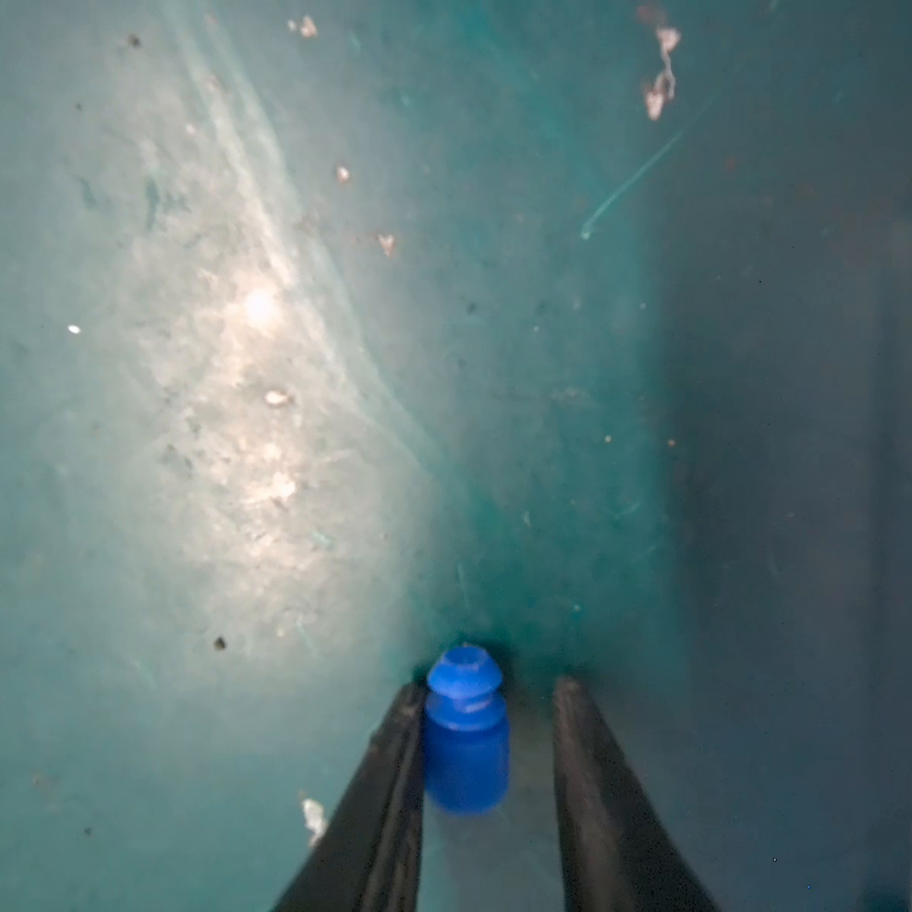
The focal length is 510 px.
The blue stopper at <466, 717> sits 0.4 in from the gripper's fingertips.
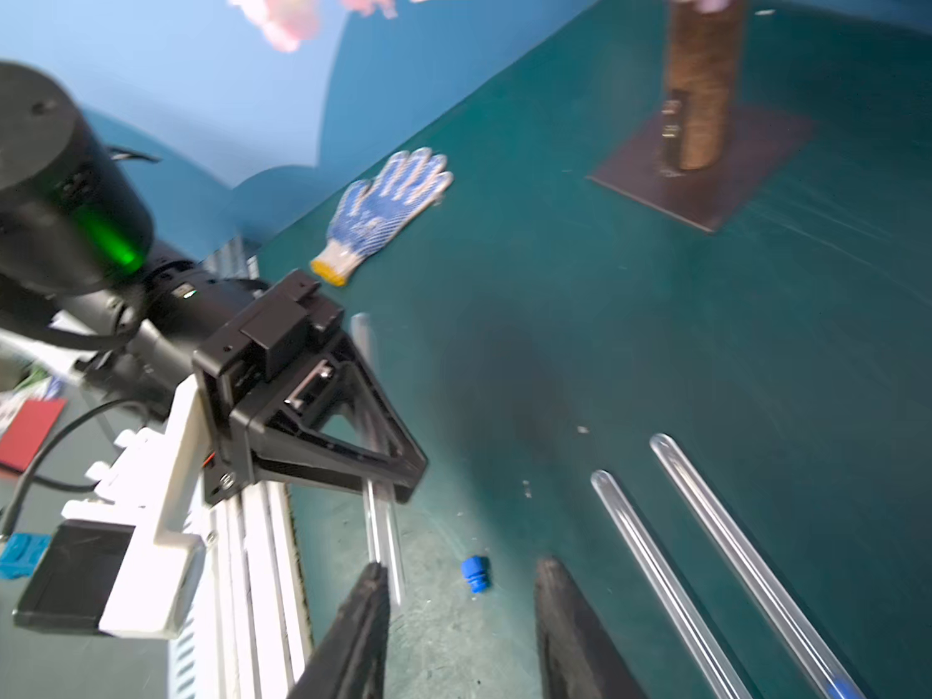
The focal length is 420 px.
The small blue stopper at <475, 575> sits 9.2 in from the gripper's fingertips.
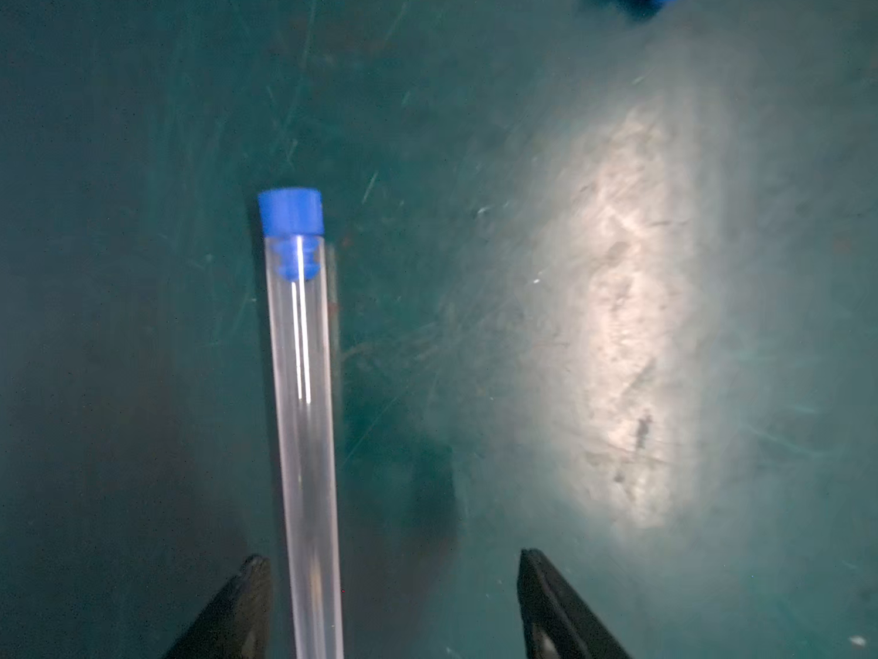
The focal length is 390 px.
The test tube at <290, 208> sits 3.3 in from the gripper's fingertips.
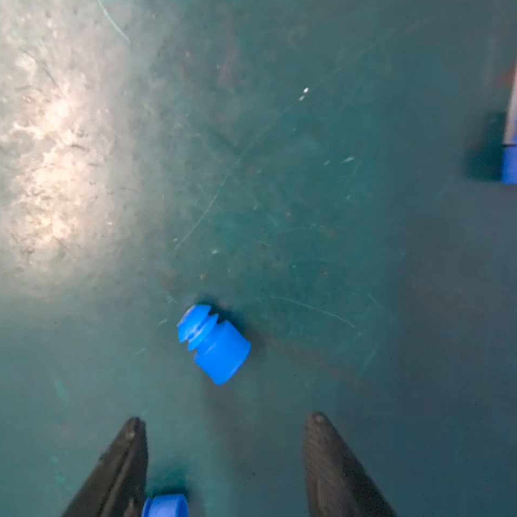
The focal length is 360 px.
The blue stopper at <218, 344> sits 1.1 in from the gripper's fingertips.
